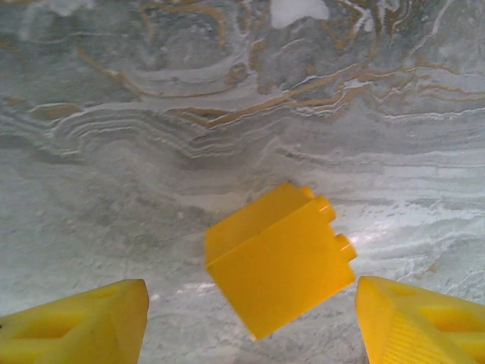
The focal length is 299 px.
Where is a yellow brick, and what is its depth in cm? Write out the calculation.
Pixel: (280, 258)
Opposite edges: (223, 291), (330, 224)
Size in pixels = √((330 - 223)² + (291 - 224)²) = 126 px
Real size ≈ 3.8 cm
Depth = focal length · real size / size in pixels = 299 · 3.8 / 126 = 9.0 cm
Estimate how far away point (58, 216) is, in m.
0.110
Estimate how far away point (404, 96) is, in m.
0.119
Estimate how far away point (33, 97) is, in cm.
10.2
